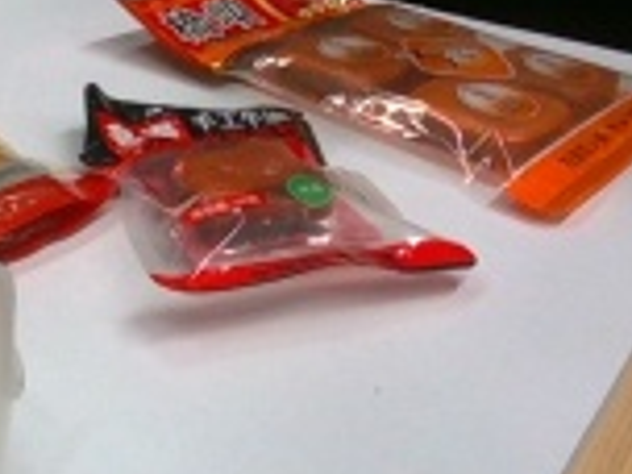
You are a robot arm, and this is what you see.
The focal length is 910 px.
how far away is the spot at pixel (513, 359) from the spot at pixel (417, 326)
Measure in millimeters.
30 mm

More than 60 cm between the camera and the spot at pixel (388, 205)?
no

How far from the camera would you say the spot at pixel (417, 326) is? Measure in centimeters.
30.9 cm

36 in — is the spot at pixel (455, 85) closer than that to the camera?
yes

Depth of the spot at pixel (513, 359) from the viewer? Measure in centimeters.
30.2 cm

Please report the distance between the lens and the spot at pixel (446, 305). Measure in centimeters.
32.3 cm

